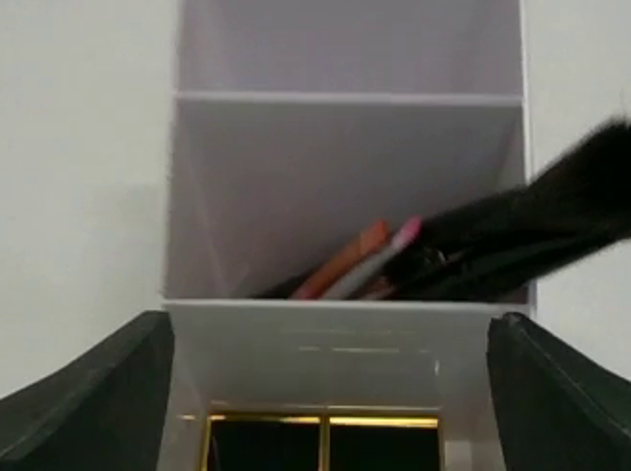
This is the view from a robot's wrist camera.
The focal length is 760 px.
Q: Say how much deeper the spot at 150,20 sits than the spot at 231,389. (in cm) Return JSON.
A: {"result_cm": 17.2}
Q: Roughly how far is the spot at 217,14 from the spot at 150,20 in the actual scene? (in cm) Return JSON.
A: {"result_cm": 18.4}
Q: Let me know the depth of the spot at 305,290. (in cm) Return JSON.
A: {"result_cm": 22.2}
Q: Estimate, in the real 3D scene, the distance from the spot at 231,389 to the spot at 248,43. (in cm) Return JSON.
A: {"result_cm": 10.8}
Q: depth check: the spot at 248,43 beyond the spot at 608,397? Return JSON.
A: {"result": true}
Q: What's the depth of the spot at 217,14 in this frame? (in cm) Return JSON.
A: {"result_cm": 22.9}
